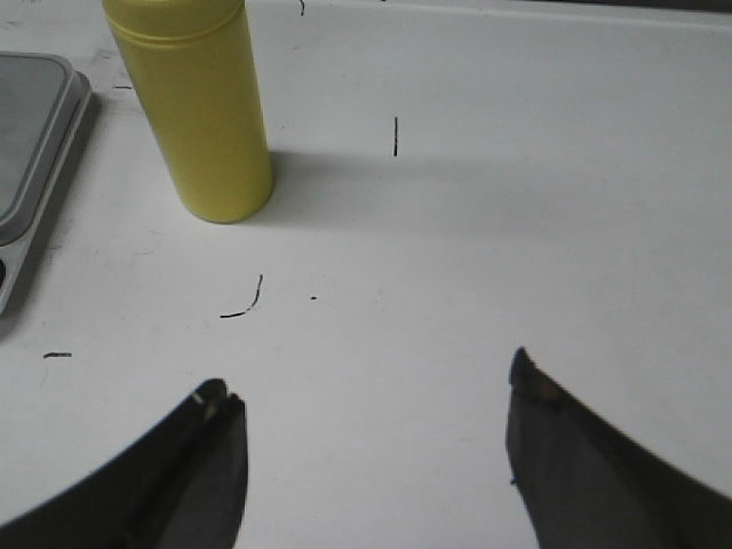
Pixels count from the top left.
Between the spot at pixel [452, 24] and the spot at pixel [288, 344], the more distant from the lens is the spot at pixel [452, 24].
Measured from the camera, the spot at pixel [577, 129] is 42.7 cm away.
In the real scene, the spot at pixel [372, 509] and the spot at pixel [577, 129] are separated by 30.8 cm, point to point.
Looking through the camera, the spot at pixel [372, 509] is about 28.8 cm away.
Straight-line distance, the spot at pixel [46, 323] to the spot at pixel [452, 24]: 38.4 cm.
The camera is separated from the spot at pixel [617, 355] by 33.6 cm.
